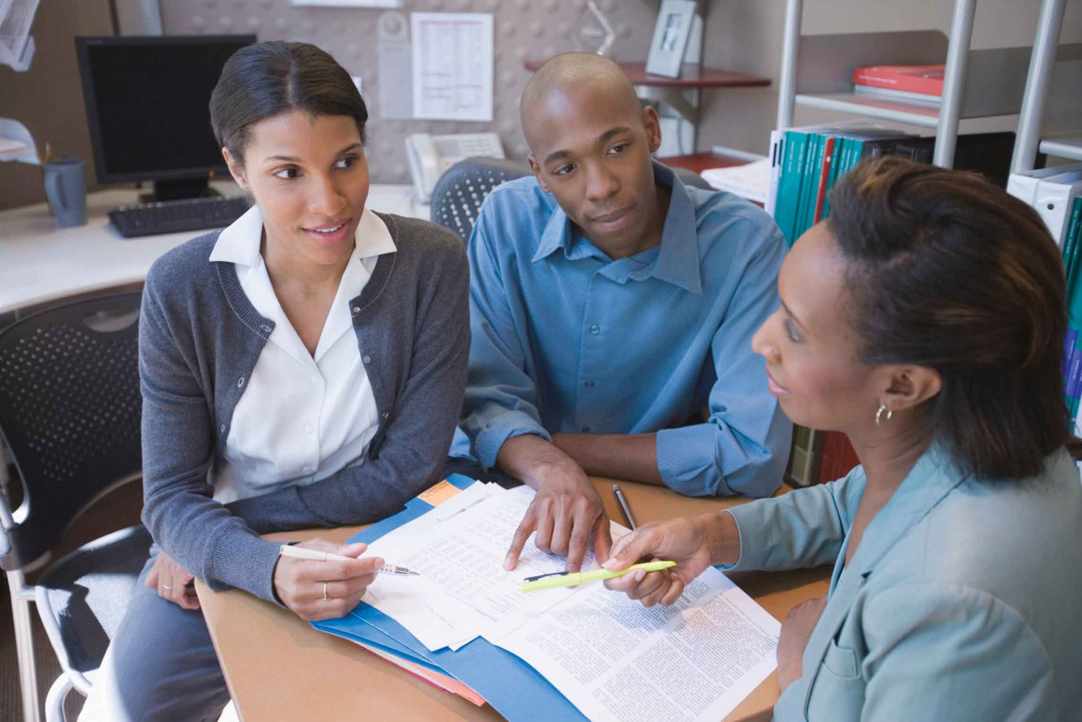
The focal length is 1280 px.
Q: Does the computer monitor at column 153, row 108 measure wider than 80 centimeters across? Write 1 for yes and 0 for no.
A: 0
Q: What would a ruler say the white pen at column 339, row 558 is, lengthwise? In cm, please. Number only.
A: 14
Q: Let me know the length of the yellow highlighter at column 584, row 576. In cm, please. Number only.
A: 15
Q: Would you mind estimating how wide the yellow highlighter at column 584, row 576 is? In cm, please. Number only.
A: 1
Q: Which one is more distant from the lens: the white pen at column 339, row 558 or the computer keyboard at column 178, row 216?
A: computer keyboard
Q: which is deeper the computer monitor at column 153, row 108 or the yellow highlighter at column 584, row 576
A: computer monitor
